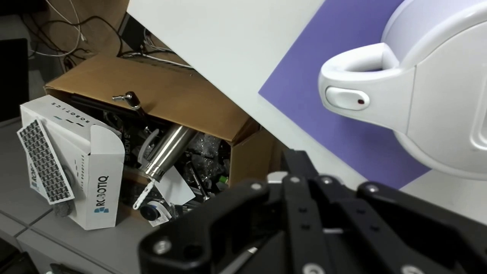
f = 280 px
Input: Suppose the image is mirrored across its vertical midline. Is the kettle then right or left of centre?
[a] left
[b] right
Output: a
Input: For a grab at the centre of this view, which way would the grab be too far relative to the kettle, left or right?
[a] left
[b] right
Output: a
